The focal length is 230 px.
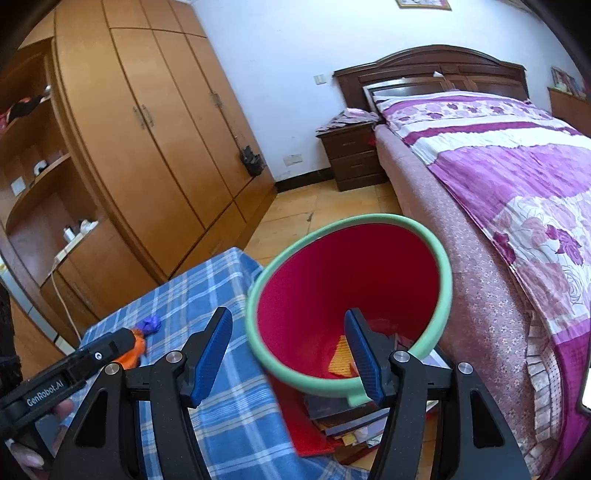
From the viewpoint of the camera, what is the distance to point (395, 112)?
1.284m

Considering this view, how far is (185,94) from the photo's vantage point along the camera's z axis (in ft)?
3.713

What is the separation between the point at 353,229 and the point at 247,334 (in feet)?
0.690

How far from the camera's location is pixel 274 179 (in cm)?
225.5

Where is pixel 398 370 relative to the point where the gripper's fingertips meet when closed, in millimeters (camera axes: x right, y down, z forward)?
(38, 6, -61)

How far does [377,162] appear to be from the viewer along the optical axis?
5.205 ft

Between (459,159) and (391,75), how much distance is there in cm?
147.3

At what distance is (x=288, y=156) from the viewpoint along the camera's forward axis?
6.807ft

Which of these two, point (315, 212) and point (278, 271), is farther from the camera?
point (315, 212)

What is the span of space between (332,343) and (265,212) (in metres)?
1.682

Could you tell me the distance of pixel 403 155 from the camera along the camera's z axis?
86.1 cm

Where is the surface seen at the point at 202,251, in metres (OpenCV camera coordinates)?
(-0.494, -0.008, 1.224)

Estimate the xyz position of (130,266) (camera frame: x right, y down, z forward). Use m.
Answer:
(-0.725, 0.064, 0.853)

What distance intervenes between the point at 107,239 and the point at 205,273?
69.4 centimetres

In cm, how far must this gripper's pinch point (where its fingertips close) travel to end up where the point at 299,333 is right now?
25.8

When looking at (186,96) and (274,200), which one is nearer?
(186,96)

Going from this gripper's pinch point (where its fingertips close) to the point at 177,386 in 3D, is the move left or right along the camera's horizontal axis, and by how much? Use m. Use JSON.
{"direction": "left", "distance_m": 0.039}

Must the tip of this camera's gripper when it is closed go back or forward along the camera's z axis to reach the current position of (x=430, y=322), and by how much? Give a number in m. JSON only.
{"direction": "forward", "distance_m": 0.039}

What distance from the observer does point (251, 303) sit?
0.922ft

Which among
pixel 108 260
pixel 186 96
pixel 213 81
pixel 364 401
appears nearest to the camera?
pixel 364 401

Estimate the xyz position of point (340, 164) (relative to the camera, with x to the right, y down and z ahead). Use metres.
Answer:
(0.395, -0.692, 1.677)

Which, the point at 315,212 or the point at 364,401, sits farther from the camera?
the point at 315,212

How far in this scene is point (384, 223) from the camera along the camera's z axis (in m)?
0.294

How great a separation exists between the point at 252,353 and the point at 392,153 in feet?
3.613

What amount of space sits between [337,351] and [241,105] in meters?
2.183

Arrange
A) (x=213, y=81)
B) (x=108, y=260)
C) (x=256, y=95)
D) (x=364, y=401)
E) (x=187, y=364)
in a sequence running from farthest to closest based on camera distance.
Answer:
(x=256, y=95) → (x=213, y=81) → (x=108, y=260) → (x=364, y=401) → (x=187, y=364)

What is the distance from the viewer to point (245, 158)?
171.4cm
